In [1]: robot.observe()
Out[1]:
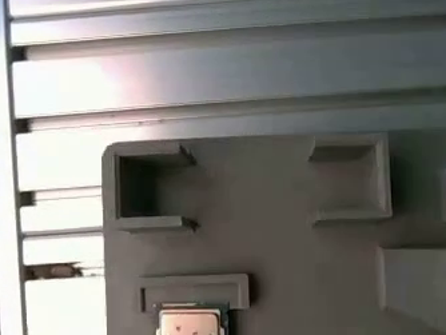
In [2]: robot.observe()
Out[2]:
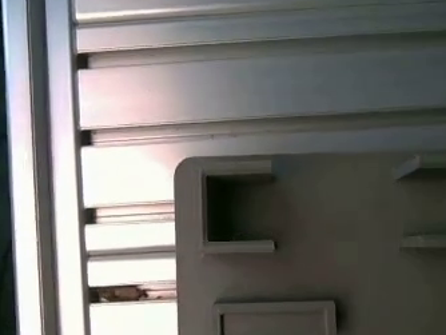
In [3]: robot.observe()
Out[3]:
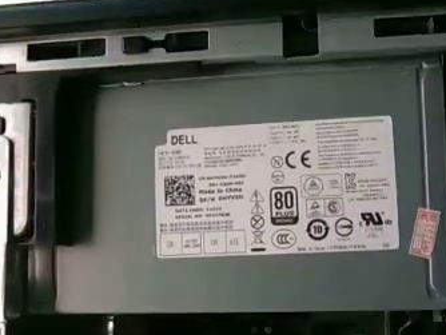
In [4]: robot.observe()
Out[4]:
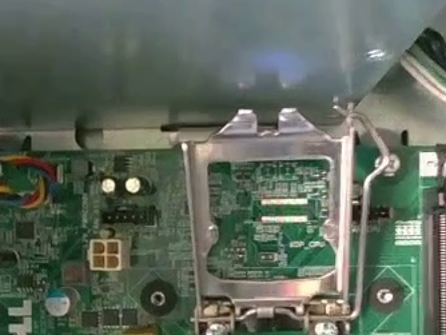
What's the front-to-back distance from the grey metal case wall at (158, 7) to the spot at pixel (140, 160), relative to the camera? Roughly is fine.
Close to 9 centimeters.
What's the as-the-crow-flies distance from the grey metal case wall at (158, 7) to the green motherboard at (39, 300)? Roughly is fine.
About 12 centimeters, straight-line.
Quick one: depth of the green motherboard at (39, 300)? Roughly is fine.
The depth is 17 centimeters.
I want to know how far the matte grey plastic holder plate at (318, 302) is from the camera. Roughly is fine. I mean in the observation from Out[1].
26 centimeters, roughly.
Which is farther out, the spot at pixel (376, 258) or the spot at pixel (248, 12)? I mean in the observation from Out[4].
The spot at pixel (376, 258), it's more distant.
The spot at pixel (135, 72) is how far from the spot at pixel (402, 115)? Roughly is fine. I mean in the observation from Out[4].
About 10 centimeters.
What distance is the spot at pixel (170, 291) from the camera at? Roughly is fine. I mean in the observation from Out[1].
Approximately 26 centimeters.
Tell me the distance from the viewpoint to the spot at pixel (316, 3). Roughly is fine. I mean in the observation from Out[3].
It's 17 centimeters away.
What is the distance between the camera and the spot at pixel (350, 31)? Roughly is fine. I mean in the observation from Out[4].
Approximately 10 centimeters.
